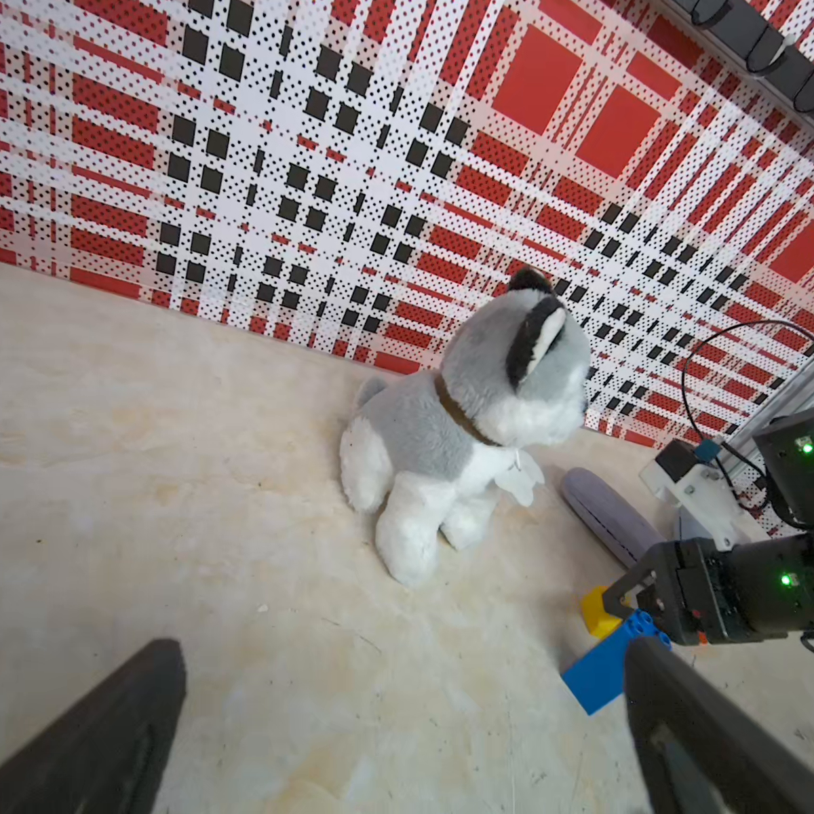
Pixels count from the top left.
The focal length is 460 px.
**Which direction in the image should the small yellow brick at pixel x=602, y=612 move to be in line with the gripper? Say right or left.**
left

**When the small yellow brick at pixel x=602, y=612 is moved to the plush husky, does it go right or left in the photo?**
left

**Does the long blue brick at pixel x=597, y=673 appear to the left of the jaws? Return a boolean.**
false

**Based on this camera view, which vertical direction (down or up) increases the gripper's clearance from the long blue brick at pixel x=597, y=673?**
up

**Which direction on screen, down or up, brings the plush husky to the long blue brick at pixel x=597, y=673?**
down

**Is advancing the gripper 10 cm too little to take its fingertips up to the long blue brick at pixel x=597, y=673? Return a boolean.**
true

